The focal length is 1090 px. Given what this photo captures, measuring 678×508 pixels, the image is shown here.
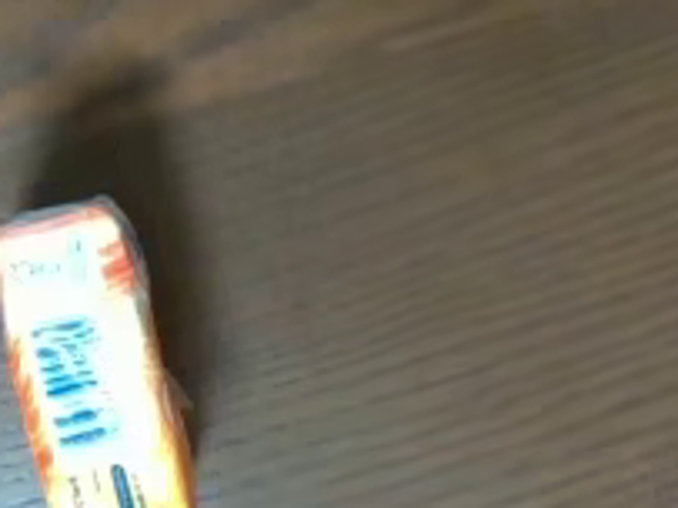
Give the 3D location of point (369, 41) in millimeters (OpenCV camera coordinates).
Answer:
(6, -50, 262)

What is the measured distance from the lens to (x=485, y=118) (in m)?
0.269

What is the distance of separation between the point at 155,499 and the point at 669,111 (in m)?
0.154

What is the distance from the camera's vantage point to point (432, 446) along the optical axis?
0.272m

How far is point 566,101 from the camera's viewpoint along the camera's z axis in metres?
0.272

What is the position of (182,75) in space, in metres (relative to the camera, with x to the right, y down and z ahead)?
(-0.037, -0.042, 0.255)

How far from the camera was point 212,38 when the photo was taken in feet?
0.838

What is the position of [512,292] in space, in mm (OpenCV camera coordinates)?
(39, 9, 273)

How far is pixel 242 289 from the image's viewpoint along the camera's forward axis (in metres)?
0.261

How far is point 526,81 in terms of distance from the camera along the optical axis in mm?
270

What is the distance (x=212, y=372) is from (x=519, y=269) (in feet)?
0.252

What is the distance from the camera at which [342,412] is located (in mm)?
267

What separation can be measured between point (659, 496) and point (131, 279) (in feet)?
0.481

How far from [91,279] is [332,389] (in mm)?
83

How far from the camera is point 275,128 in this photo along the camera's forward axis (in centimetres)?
26.0

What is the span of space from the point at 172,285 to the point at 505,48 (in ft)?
0.319

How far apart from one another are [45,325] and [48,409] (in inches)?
0.64

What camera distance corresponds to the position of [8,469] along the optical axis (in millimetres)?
253
